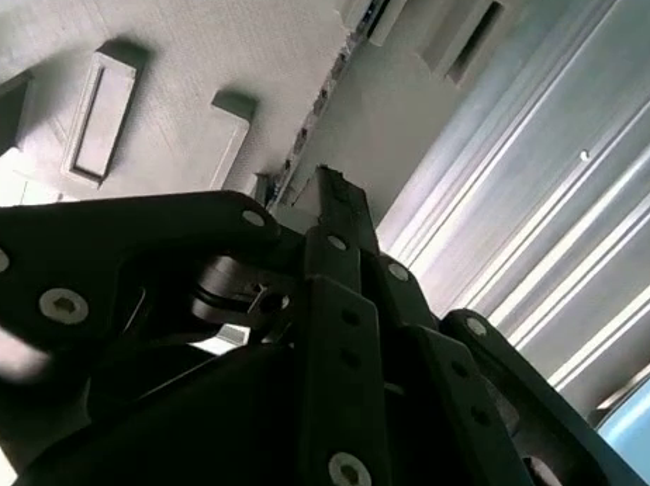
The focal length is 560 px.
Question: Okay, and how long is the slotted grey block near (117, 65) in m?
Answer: around 0.061 metres

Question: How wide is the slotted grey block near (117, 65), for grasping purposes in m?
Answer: around 0.018 metres

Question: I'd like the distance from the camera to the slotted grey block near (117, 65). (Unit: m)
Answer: around 0.210 metres

